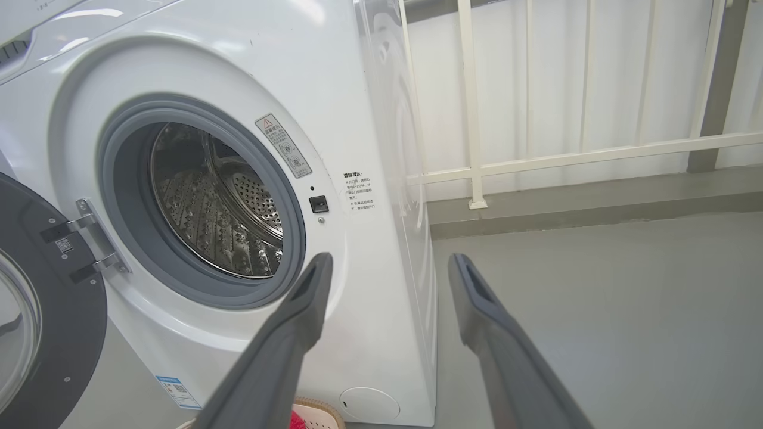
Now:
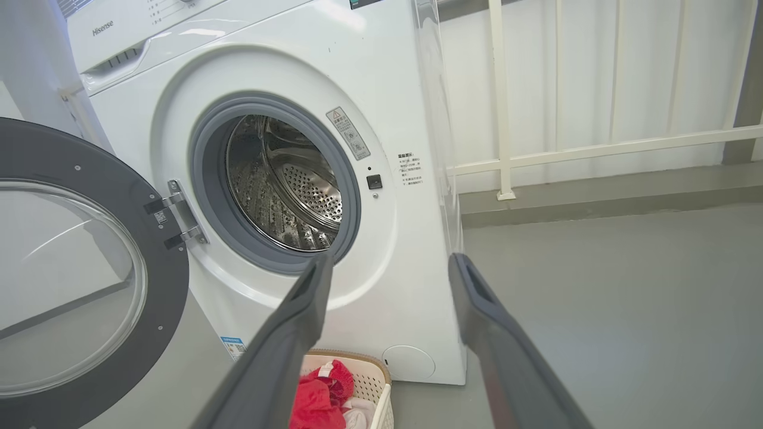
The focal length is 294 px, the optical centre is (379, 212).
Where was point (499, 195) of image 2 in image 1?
[471, 204]
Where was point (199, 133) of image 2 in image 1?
[106, 143]
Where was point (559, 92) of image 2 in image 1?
[530, 99]
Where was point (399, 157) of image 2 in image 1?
[345, 177]
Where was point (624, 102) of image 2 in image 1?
[594, 110]
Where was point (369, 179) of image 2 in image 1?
[313, 200]
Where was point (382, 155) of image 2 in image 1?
[326, 173]
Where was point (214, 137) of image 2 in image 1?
[127, 147]
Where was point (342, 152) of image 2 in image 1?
[278, 169]
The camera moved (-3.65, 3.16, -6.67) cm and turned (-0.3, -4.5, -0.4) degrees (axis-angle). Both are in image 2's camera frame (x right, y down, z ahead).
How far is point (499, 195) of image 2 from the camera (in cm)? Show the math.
Match in image 1: (471, 204)
Lens distortion: small
Corrected for the turn = (471, 204) rotated by (0.3, 4.5, 0.4) degrees = (497, 203)
Parallax in y = 203 - 195 = 8 px, too small to triangulate
Depth ≈ 109.3 cm
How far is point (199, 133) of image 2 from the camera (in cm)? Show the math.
Match in image 1: (106, 143)
Lens distortion: too large to triangulate
Depth ≈ 46.3 cm
